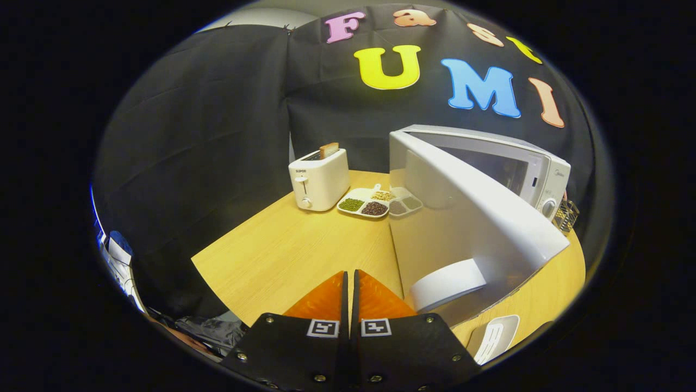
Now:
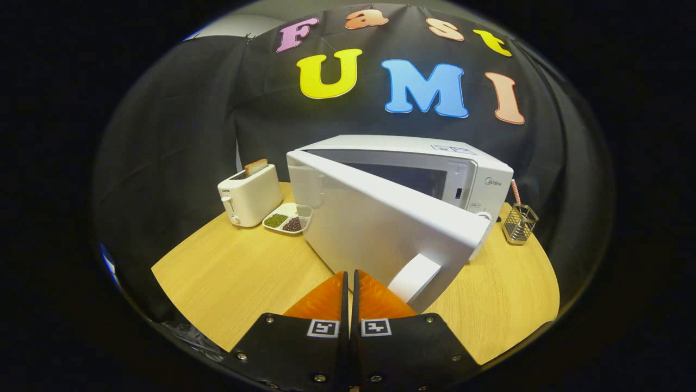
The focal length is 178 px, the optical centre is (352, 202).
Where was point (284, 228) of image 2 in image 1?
[363, 212]
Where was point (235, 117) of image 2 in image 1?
[288, 104]
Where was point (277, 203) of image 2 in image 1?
[346, 188]
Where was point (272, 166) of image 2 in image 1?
[343, 151]
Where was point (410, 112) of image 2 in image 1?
[471, 109]
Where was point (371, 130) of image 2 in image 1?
[436, 123]
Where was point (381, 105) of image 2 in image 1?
[444, 100]
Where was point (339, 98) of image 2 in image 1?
[402, 90]
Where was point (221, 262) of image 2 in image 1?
[293, 247]
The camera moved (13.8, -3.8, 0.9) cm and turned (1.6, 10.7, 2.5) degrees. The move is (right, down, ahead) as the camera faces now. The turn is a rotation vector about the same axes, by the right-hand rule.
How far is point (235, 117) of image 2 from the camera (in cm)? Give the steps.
Match in image 1: (288, 104)
Lens distortion: too large to triangulate
Depth by eye: about 75.7 cm
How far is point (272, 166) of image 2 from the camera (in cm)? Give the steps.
Match in image 1: (343, 151)
Lens distortion: too large to triangulate
Depth by eye: about 58.5 cm
